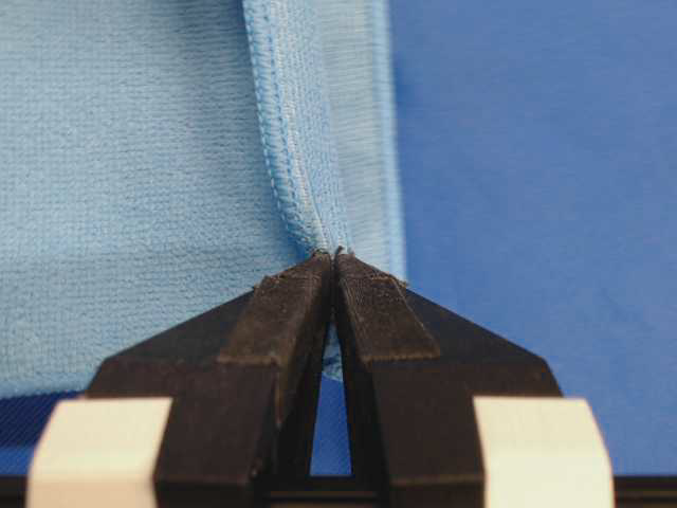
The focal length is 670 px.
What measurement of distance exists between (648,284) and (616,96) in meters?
0.058

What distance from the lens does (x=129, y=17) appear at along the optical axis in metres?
0.186

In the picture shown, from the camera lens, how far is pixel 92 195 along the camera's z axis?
181 millimetres

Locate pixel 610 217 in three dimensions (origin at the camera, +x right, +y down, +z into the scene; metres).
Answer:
(0.085, -0.010, 0.201)

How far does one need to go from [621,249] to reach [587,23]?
7.1 centimetres

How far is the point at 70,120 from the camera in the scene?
183 millimetres

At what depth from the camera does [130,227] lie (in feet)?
0.589

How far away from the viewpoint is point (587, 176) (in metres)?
0.202

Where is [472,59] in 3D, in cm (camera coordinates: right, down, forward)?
(4.4, -5.7, 20.3)

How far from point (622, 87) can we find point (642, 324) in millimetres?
72

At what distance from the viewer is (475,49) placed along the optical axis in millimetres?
203

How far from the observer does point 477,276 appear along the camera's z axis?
0.640ft

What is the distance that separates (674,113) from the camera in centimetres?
20.5

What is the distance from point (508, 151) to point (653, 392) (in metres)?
0.082

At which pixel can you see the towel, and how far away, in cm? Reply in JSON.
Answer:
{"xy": [139, 159], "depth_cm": 18.2}
